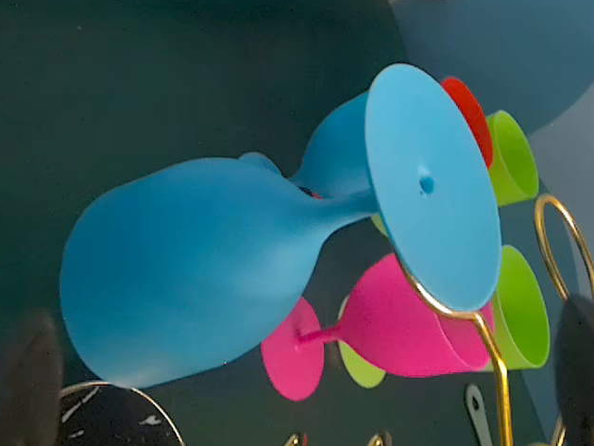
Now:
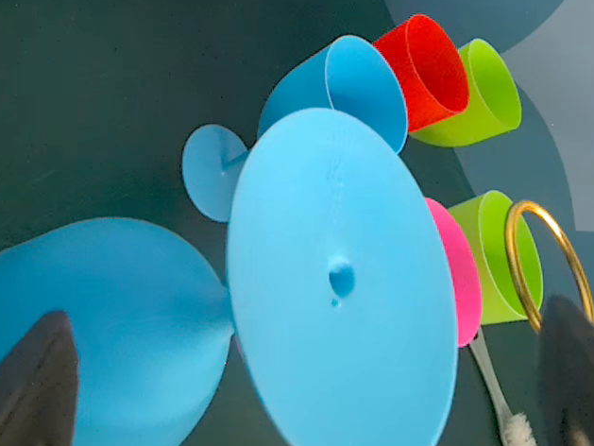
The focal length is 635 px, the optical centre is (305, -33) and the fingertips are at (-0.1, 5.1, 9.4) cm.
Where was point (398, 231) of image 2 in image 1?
[464, 161]
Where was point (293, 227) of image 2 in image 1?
[395, 141]
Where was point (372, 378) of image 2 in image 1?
[439, 240]
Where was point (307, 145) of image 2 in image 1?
[405, 91]
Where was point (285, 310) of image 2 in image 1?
[392, 191]
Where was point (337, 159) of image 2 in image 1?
[425, 106]
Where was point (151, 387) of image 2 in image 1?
[265, 264]
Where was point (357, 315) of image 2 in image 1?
[436, 205]
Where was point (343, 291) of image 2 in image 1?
[427, 190]
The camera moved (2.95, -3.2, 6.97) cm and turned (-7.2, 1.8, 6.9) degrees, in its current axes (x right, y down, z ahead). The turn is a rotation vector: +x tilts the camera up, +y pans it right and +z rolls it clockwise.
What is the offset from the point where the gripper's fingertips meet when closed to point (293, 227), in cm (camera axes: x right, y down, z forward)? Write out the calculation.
In image 1: (395, 141)
Lens distortion: small
With the camera's turn undone = (395, 141) rotated by (7.2, -1.8, -6.9) degrees = (388, 47)
Parallax in y = 47 - 227 = -180 px
Pixels from centre = 47 - (-33) = 80 px
Depth = (focal length * move down - pixels from centre * move ahead) / parallax = (635 * (-3.2) - 80 * 6.97) / (-180) = (-2032 - 557.6) / (-180) = -2589.6 / (-180) = 14.4 cm
Right of the camera ≈ -0.3 cm
Down from the camera ≈ 5.4 cm
Offset = (right, down, depth) - fingertips = (-0.3, 5.4, 14.4) - (-0.1, 5.1, 9.4) = (-0.2, 0.3, 5.0) cm
If I closed now, would that point be between the fingertips? no
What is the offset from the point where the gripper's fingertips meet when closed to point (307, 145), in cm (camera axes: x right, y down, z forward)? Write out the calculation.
In image 1: (405, 91)
Lens distortion: small
With the camera's turn undone = (405, 91) rotated by (7.2, -1.8, -6.9) degrees = (392, -2)
Parallax in y = -2 - 145 = -147 px
Pixels from centre = -2 - (-33) = 31 px
Depth = (focal length * move down - pixels from centre * move ahead) / parallax = (635 * (-3.2) - 31 * 6.97) / (-147) = (-2032 - 216.07) / (-147) = -2248.07 / (-147) = 15.3 cm
Right of the camera ≈ 0.0 cm
Down from the camera ≈ 3.9 cm
Offset = (right, down, depth) - fingertips = (0.0, 3.9, 15.3) - (-0.1, 5.1, 9.4) = (0.1, -1.2, 5.9) cm
If I closed now, would that point be between the fingertips? no
